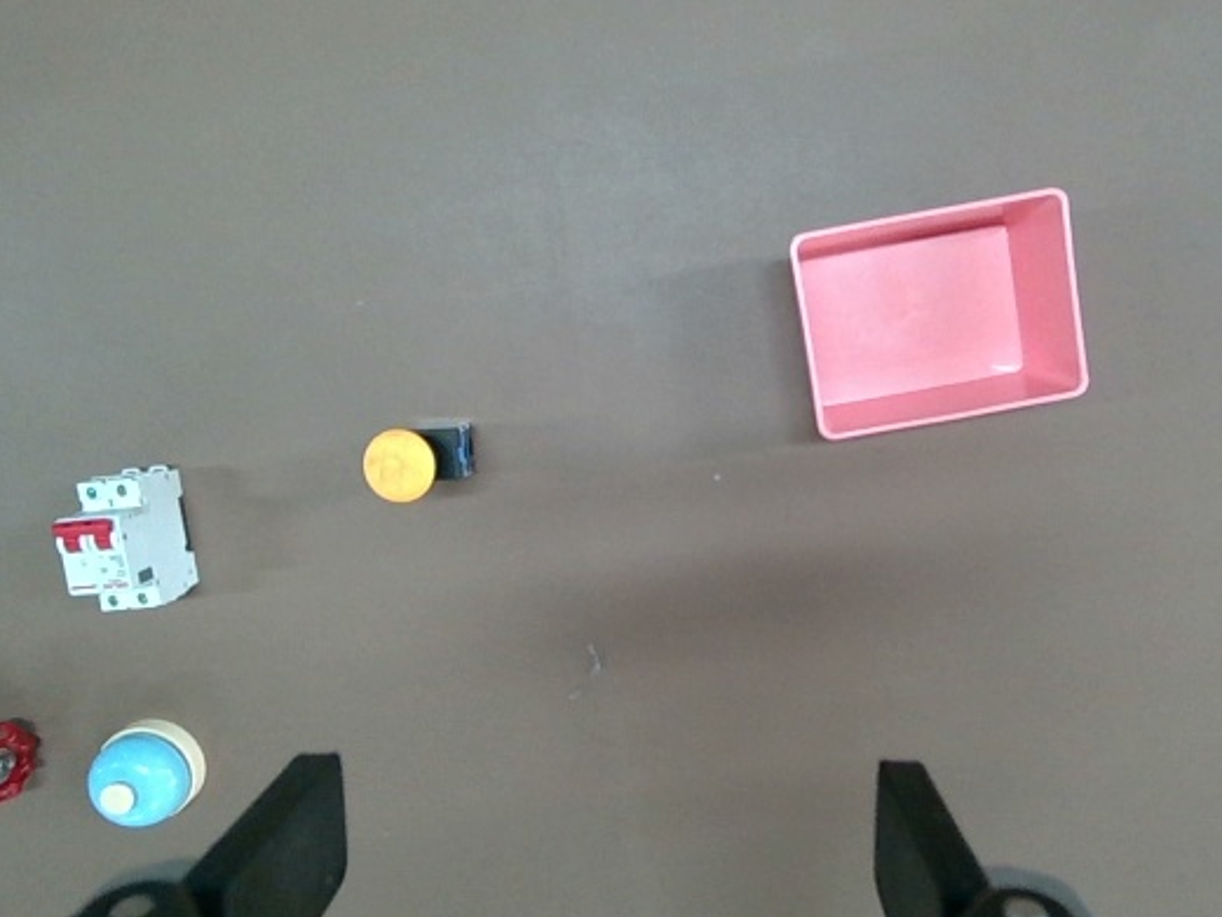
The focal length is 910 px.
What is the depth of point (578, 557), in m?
0.56
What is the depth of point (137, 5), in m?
0.51
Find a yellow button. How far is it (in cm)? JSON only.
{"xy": [399, 456], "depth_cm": 47.6}
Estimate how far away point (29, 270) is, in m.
0.54
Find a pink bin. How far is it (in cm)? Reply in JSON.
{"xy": [941, 310], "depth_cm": 53.7}
